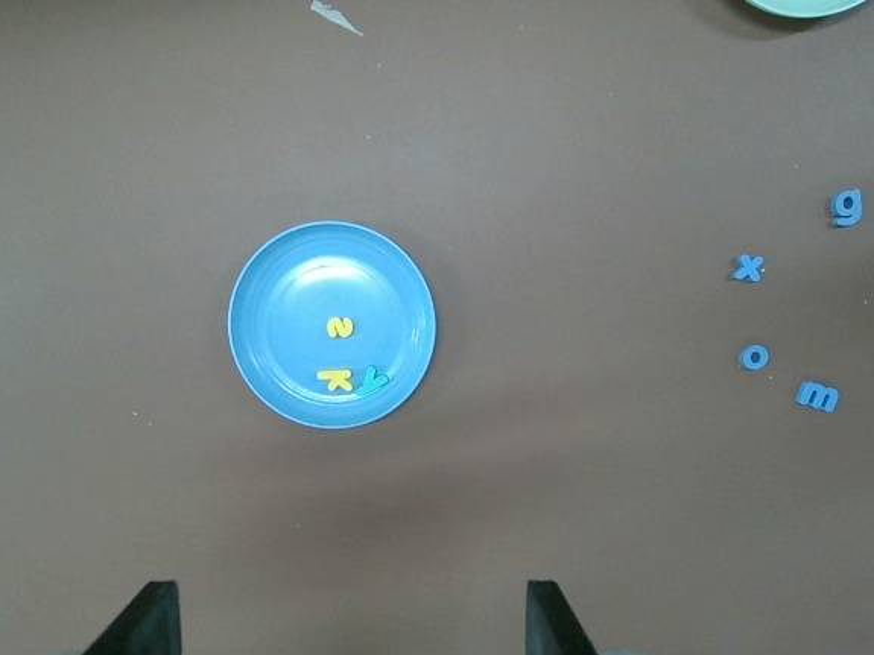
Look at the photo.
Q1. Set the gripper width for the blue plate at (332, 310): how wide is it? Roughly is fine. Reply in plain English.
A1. 197 mm, roughly.

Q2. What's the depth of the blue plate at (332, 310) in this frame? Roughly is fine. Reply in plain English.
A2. Depth: 575 mm.

